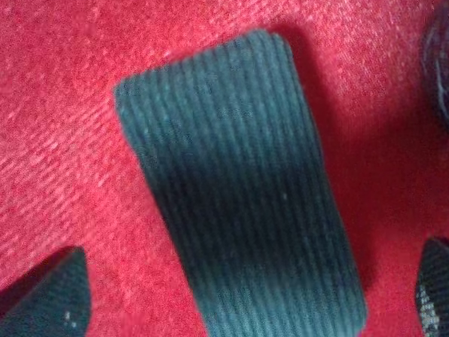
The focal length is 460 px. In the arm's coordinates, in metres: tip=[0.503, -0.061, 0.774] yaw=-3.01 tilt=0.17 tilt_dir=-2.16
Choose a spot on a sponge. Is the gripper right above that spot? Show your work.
Sponge: at (241, 187)
Going straight down, the gripper lands at: (249, 240)
Offset right in the image ≈ -0.003 m
Offset up in the image ≈ 0.018 m
Image right, in the arm's axes = (cos(yaw), sin(yaw)) = (cos(-3.01), sin(-3.01)) = (-0.991, -0.131)
Image up, in the arm's axes = (-sin(yaw), cos(yaw)) = (0.131, -0.991)
Move = offset right * image right + offset up * image up = -0.003 * (-0.991, -0.131) + 0.018 * (0.131, -0.991) = (0.005, -0.017) m
New position = tip + move = (0.503, -0.061) + (0.005, -0.017) = (0.508, -0.078) m
Length of the move = sqrt(0.005^2 + (-0.017)^2) = 0.018 m
Lined up (within 0.02 m)? 0.018 < 0.02, so yes
